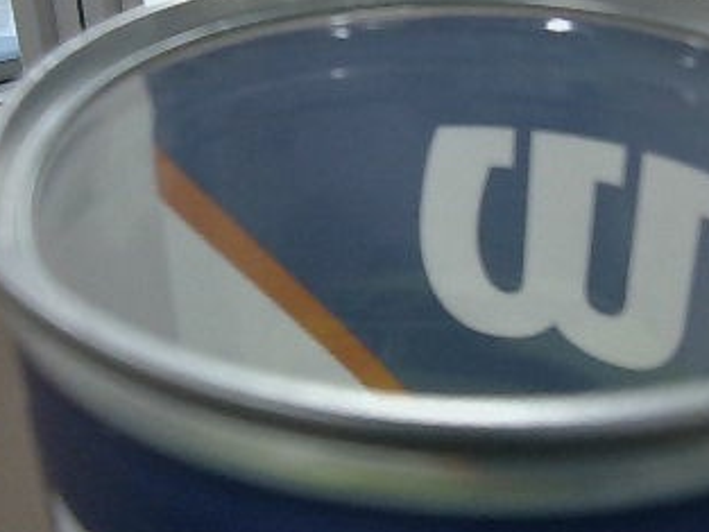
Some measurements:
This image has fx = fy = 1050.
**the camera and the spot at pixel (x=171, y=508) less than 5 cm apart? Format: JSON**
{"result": false}

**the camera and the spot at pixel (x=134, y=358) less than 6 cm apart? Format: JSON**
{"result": false}

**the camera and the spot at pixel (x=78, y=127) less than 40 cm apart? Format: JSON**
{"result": true}

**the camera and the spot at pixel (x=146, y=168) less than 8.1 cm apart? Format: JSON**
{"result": false}

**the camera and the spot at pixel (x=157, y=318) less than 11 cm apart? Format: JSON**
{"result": false}

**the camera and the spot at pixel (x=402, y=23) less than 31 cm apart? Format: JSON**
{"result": true}

